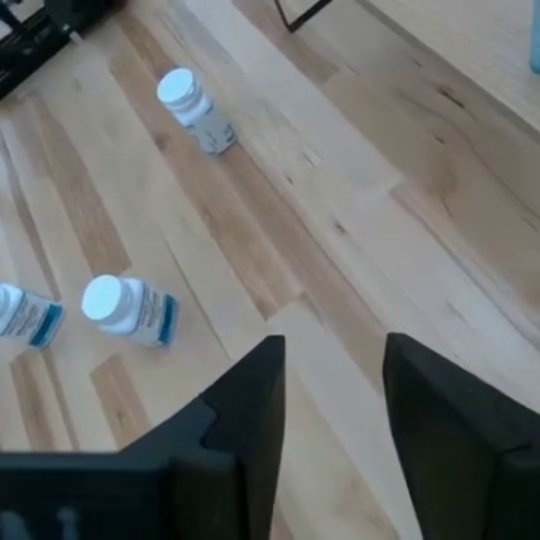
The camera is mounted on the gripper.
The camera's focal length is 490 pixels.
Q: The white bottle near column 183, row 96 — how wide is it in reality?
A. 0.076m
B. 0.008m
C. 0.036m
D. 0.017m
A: C
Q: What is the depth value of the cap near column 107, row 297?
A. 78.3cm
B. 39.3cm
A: B
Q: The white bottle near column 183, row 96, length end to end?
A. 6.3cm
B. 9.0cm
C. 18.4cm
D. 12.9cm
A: B
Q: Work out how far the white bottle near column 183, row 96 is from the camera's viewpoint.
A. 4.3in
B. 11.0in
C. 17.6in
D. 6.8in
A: C
